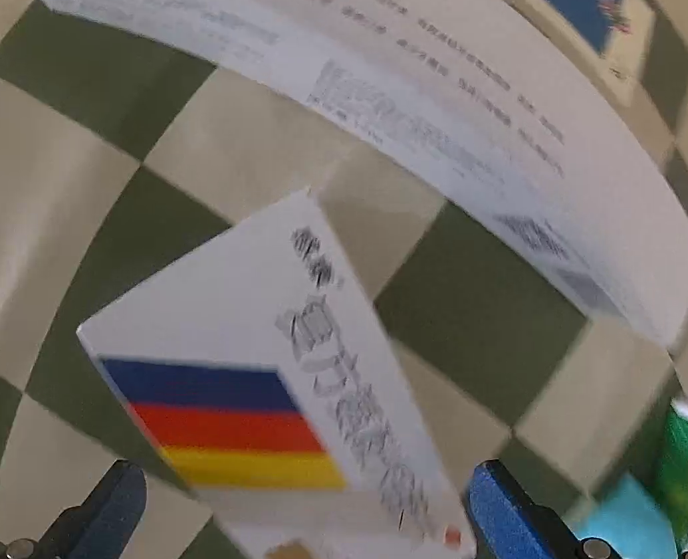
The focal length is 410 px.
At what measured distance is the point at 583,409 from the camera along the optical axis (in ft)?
0.522

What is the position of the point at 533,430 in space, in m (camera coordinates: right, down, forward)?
(0.083, 0.061, 0.153)

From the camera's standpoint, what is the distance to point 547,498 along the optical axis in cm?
16.1

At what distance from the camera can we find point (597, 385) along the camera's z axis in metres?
0.160

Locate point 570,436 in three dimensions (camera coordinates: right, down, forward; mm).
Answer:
(108, 68, 159)

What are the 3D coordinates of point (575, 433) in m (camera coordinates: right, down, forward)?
(0.112, 0.067, 0.160)

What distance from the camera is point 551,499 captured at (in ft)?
0.532

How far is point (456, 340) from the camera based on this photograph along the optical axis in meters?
0.140

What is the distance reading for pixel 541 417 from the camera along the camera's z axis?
0.153 metres

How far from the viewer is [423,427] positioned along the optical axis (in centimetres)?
14.0

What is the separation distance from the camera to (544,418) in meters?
0.154

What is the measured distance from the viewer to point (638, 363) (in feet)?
0.544
